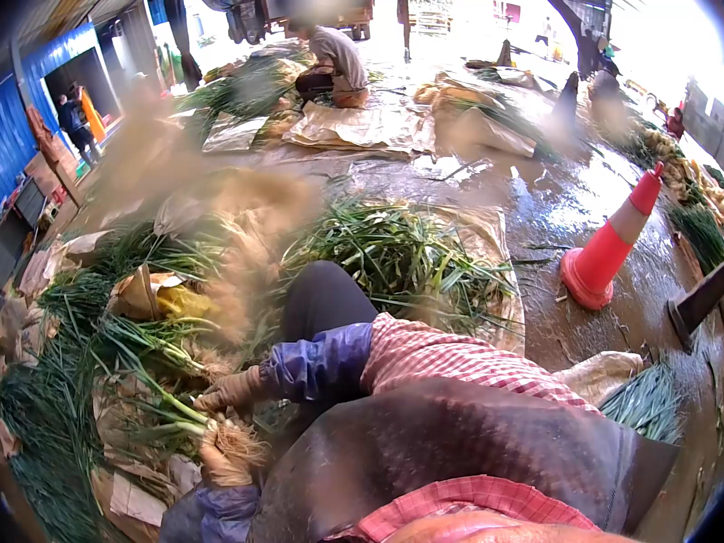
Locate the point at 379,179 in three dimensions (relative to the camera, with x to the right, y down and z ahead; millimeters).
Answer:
(92, -475, 1373)

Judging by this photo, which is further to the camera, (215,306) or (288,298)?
(215,306)

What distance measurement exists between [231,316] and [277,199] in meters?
0.585

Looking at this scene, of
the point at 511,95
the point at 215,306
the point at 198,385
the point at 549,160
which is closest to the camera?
the point at 198,385

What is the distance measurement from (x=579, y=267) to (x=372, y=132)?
1378mm

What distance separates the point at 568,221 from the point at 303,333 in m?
1.405

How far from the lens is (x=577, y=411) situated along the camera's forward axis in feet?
0.393

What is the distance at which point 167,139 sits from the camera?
1.621 m

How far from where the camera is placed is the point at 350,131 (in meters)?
1.604

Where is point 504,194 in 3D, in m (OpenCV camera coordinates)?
(0.736, -0.397, 1.257)

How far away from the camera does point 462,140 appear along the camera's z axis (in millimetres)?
1489

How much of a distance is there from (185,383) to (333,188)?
1.073 metres

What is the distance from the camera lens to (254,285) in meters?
0.900

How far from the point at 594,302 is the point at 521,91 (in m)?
2.869

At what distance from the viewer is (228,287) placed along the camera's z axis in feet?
2.764

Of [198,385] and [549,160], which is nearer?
[198,385]

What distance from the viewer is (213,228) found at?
87.8 cm

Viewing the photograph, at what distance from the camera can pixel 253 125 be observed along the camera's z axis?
1.692 meters

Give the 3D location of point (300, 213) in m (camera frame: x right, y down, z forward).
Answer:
(-0.267, -0.254, 1.173)

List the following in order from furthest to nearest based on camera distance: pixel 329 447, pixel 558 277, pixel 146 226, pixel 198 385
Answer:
pixel 558 277
pixel 146 226
pixel 198 385
pixel 329 447

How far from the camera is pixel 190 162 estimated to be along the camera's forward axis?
1.503 meters

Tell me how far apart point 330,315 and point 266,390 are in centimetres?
18.8

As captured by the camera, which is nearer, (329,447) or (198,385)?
(329,447)
